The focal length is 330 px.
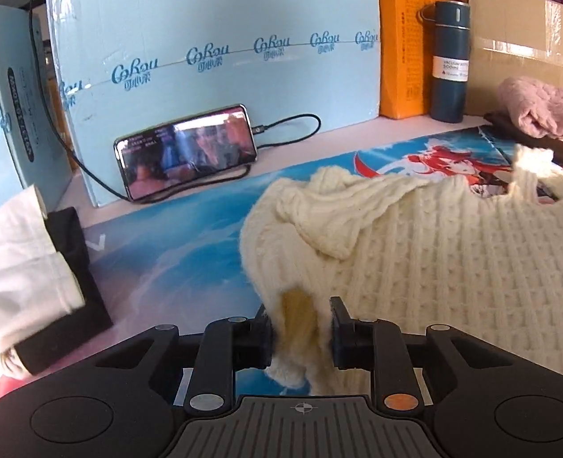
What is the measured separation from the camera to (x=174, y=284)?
22.0 cm

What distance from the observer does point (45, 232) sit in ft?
0.871

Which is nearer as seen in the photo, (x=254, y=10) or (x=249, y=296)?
(x=249, y=296)

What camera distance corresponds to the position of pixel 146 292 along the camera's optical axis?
0.215m

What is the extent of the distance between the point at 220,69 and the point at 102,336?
0.299 metres

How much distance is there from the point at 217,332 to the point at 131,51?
1.027 ft

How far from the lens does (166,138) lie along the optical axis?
13.02 inches

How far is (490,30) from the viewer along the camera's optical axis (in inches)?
16.93

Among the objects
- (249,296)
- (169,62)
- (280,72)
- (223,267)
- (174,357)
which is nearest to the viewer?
(174,357)

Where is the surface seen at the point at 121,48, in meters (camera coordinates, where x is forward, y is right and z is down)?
(0.273, -0.166, -0.181)

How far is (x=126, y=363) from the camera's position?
3.07 inches

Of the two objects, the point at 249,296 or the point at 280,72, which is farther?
the point at 280,72

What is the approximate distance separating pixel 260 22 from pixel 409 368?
0.389 m

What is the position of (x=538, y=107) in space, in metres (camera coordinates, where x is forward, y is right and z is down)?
(0.333, 0.352, -0.169)

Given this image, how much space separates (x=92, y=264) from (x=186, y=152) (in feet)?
0.516

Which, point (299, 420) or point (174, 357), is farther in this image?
point (174, 357)

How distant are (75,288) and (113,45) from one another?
9.55 inches

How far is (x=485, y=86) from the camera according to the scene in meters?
0.490

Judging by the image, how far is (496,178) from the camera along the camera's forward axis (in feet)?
1.002

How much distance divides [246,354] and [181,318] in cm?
11.4

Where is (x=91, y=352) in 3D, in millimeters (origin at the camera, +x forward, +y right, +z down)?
(171, -119, 76)

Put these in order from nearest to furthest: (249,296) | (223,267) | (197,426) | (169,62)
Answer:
1. (197,426)
2. (249,296)
3. (223,267)
4. (169,62)

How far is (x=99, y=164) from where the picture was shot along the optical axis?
315 mm
